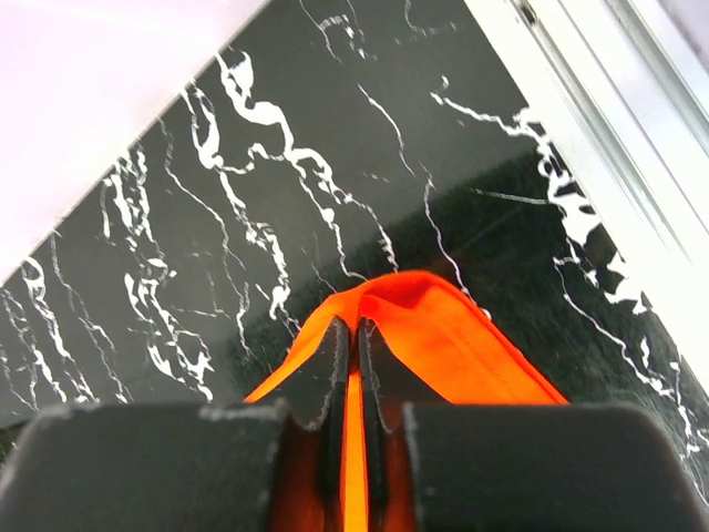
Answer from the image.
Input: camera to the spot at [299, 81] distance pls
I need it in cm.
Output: 23.4 centimeters.
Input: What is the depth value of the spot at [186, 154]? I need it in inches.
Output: 10.8 inches.
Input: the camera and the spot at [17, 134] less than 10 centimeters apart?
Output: No.
